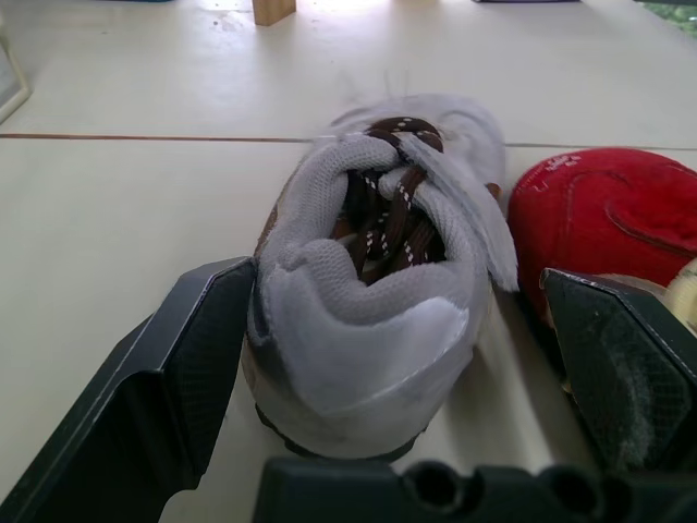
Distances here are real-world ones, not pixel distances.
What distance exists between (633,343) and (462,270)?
32mm

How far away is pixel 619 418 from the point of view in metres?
0.070

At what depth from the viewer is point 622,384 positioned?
70mm

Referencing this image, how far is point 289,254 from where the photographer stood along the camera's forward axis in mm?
91

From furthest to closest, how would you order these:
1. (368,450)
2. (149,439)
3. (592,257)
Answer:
(592,257) > (368,450) > (149,439)

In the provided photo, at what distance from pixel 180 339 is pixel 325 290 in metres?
0.029

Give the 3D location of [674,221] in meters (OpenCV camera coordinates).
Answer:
(0.100, -0.014, 0.128)

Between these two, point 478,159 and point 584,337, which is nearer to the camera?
point 584,337

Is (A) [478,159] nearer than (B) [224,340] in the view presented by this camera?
No

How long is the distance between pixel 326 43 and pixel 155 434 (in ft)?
1.015

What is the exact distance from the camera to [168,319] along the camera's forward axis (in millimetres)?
68

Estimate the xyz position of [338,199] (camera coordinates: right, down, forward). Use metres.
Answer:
(-0.002, -0.015, 0.101)

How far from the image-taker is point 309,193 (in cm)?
9.9

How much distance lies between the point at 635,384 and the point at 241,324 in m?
0.072

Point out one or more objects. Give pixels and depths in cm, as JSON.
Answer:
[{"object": "red shoe", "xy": [611, 219], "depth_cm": 13.0}]

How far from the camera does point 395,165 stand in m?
0.106

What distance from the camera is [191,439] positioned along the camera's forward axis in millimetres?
66

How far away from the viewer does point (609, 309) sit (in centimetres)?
7.5
